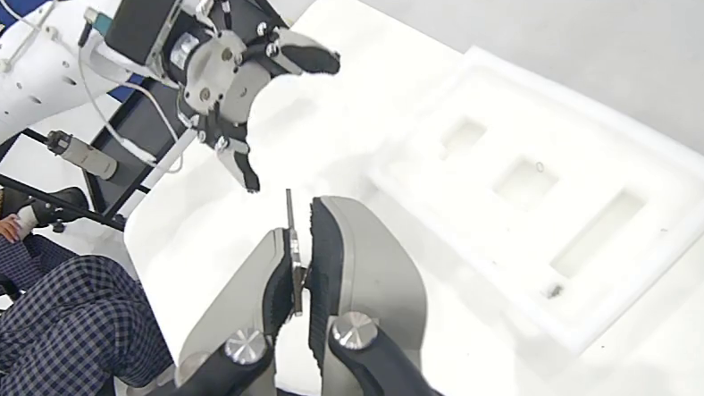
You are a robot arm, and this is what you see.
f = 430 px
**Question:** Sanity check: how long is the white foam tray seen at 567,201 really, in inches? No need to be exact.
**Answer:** 12

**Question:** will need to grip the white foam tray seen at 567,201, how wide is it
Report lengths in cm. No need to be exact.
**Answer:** 21

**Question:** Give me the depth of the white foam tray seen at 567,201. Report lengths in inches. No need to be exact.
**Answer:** 16

